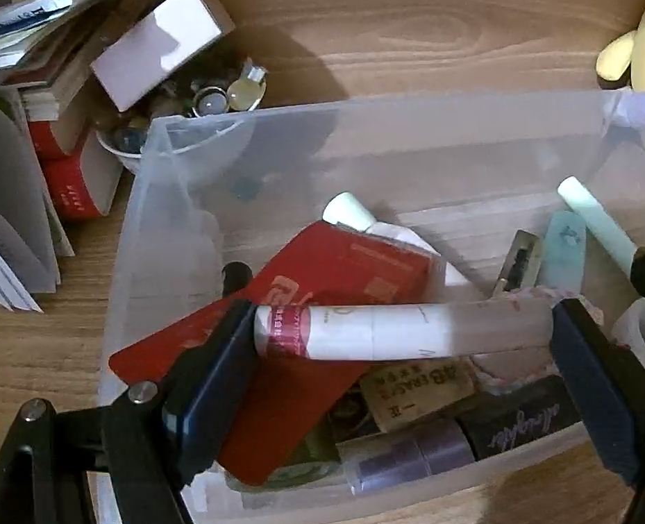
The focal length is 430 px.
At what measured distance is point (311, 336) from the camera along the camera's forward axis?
0.369 feet

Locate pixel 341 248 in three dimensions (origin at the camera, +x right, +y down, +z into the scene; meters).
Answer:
(0.008, -0.005, 0.177)

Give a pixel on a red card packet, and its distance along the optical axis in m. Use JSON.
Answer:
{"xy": [282, 415], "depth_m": 0.102}

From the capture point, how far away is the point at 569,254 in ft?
0.635

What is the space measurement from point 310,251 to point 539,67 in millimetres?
265

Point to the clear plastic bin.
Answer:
(380, 111)

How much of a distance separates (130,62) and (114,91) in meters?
0.018

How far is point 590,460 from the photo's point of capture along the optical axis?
0.145 m

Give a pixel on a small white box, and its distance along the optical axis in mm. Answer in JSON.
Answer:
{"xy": [158, 43], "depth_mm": 189}

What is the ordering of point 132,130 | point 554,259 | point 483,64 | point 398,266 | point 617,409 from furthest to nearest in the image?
point 483,64 > point 132,130 > point 554,259 > point 398,266 > point 617,409

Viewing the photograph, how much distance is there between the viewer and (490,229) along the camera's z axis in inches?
9.03

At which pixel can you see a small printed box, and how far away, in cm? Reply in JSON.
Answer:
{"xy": [417, 386], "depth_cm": 15.5}

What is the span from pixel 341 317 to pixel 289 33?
225 mm

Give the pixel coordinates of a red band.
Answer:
[287, 332]

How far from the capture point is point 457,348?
11.0 centimetres

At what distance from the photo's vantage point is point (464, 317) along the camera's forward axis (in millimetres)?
110

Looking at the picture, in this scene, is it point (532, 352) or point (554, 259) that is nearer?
point (532, 352)

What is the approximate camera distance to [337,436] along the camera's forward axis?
0.156 m

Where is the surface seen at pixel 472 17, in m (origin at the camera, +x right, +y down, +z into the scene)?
(0.104, -0.176, 0.258)

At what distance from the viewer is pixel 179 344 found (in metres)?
0.119

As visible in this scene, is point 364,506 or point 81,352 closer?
point 364,506

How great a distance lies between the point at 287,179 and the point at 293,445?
0.466 ft
